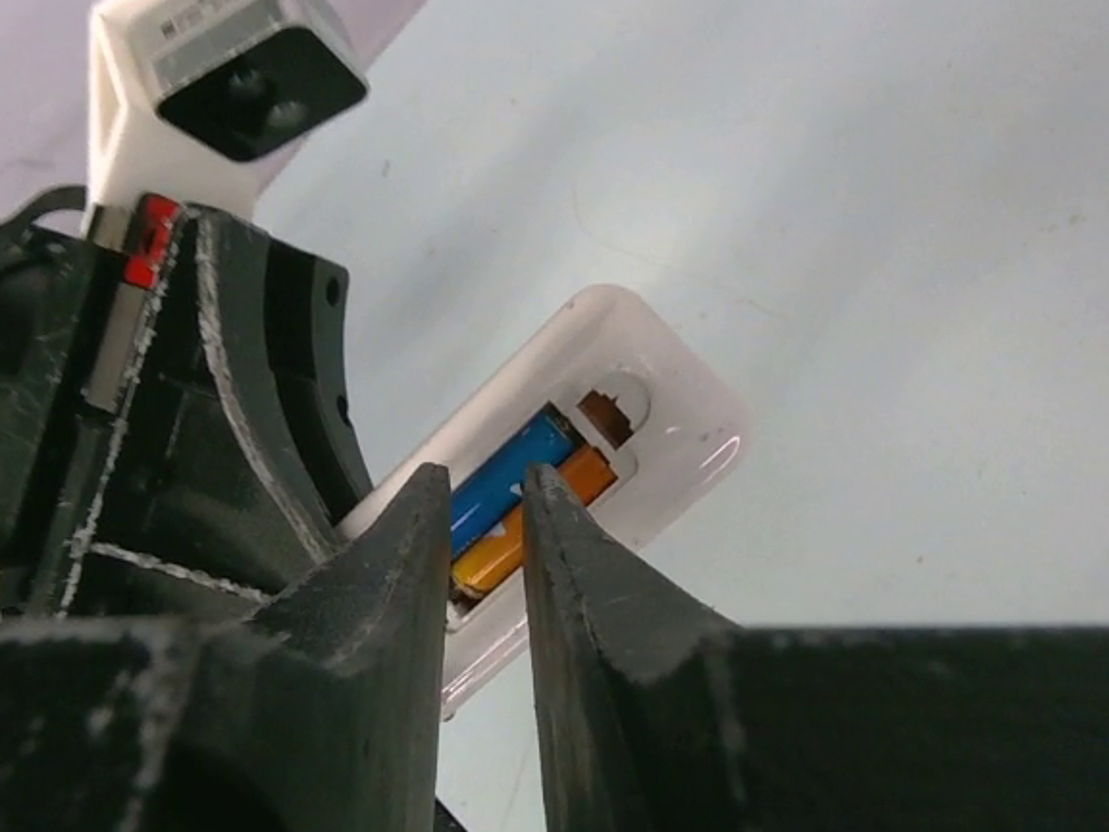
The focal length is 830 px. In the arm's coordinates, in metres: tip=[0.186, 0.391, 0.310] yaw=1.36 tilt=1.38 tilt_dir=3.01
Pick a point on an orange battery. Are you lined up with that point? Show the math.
Orange battery: pixel (490, 561)
Spot straight below the gripper: (731, 686)
Gap right in the image ≈ -0.011 m
Gap up in the image ≈ -0.007 m (measured parallel to the ground, though from here the point appears above the landing spot)
Image right, in the arm's axes = (cos(yaw), sin(yaw)) = (cos(1.36), sin(1.36)) = (0.209, 0.978)
Image up, in the arm's axes = (-sin(yaw), cos(yaw)) = (-0.978, 0.209)
Move = gap right * image right + gap up * image up = -0.011 * (0.209, 0.978) + (-0.007) * (-0.978, 0.209) = (0.005, -0.012) m
New position = tip + move = (0.186, 0.391) + (0.005, -0.012) = (0.191, 0.379) m
Distance to move = sqrt(0.005^2 + (-0.012)^2) = 0.013 m
Lined up (within 0.02 m)? 0.013 < 0.02, so yes
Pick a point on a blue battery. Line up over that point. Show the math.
Blue battery: pixel (495, 480)
Spot straight below the gripper: (731, 686)
Gap right in the image ≈ -0.006 m
Gap up in the image ≈ 0.008 m
Image right, in the arm's axes = (cos(yaw), sin(yaw)) = (cos(1.36), sin(1.36)) = (0.209, 0.978)
Image up, in the arm's axes = (-sin(yaw), cos(yaw)) = (-0.978, 0.209)
Move = gap right * image right + gap up * image up = -0.006 * (0.209, 0.978) + 0.008 * (-0.978, 0.209) = (-0.009, -0.004) m
New position = tip + move = (0.186, 0.391) + (-0.009, -0.004) = (0.177, 0.387) m
Distance to move = sqrt((-0.009)^2 + (-0.004)^2) = 0.010 m
Lined up before moving (within 0.02 m)? 0.010 < 0.02, so yes
